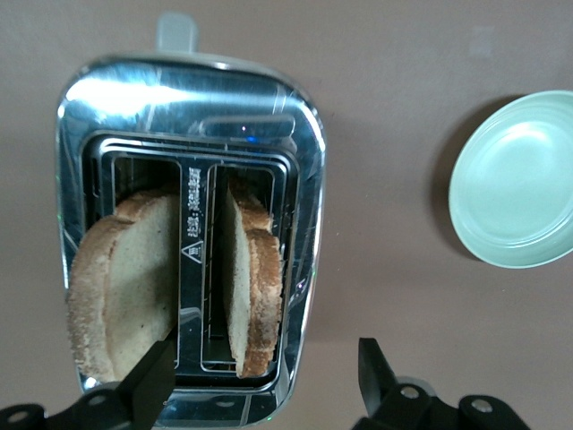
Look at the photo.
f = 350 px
- left/right shift for the slice at pixel (253, 266) (inches): left 0.3
- shift to point the gripper at the toaster (inches): left 1.8, then up 4.4
- end effector approach distance the toaster (inches): 1.2
- gripper advance to level with the slice at pixel (253, 266) (inches): 0.5
